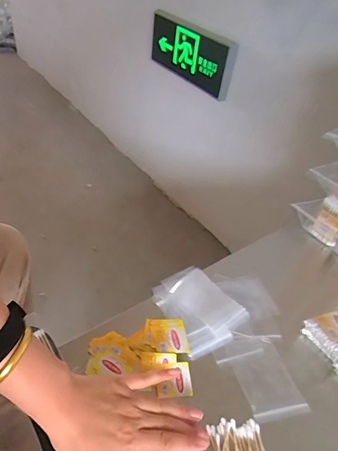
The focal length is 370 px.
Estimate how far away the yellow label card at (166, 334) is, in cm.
49.6
